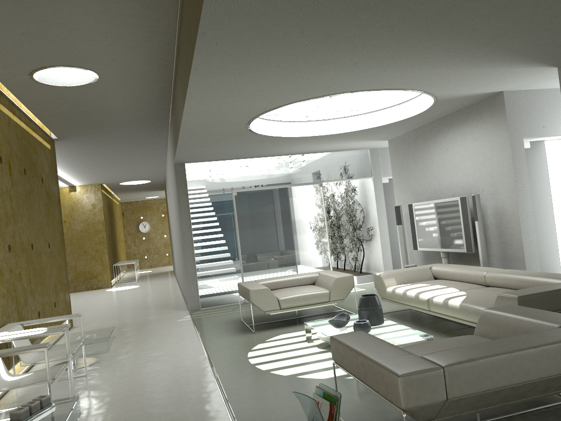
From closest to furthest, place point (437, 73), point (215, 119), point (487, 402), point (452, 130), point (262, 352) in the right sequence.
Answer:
point (487, 402), point (437, 73), point (262, 352), point (215, 119), point (452, 130)

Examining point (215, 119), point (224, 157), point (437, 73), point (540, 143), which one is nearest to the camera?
point (437, 73)

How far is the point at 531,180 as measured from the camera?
20.5ft

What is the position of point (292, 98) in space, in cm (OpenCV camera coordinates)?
(13, -120, 524)

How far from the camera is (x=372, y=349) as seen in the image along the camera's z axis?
2.86 metres

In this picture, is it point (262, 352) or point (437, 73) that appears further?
point (262, 352)

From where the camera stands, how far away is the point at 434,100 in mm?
6075

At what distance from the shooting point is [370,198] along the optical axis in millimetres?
10052

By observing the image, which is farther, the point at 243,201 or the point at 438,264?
the point at 243,201

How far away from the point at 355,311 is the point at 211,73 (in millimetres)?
4290

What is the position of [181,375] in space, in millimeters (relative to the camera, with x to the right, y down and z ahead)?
(-981, 1629, 4792)

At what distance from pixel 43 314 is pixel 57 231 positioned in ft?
6.28

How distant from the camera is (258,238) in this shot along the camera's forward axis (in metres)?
9.18

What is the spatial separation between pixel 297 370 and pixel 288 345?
38.8 inches

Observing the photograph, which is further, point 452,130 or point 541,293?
point 452,130

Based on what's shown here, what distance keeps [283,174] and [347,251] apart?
2.54 meters

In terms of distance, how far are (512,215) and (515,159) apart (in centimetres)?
69

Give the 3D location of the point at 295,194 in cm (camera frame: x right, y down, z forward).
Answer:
(29, -31, 940)

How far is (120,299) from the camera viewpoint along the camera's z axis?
39.2 ft

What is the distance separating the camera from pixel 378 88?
17.1 feet

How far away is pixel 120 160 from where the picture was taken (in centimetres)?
1145

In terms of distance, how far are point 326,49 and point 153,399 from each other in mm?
3256

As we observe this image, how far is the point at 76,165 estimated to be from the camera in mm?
11512
